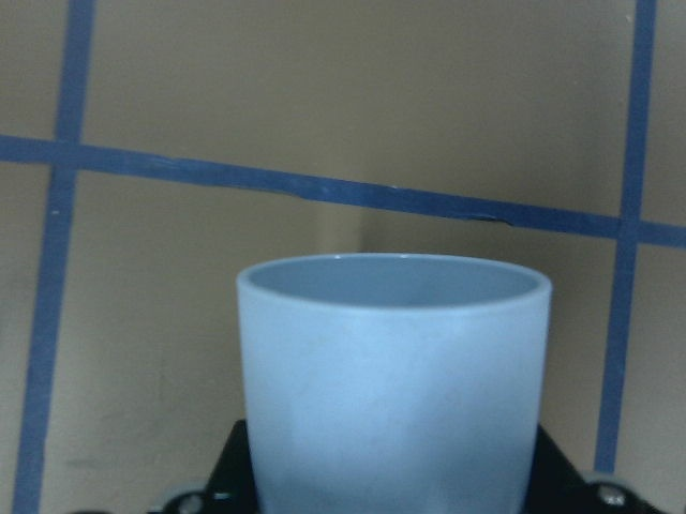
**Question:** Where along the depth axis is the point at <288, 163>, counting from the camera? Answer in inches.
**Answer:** about 8.0 in

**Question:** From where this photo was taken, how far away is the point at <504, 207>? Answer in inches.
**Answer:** about 8.4 in

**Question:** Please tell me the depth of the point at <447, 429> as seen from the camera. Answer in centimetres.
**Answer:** about 12.9 cm

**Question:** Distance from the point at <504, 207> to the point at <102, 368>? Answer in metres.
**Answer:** about 0.177 m

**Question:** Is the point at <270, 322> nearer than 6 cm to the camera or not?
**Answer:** no

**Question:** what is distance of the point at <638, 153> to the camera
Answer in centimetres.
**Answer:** about 22.3 cm

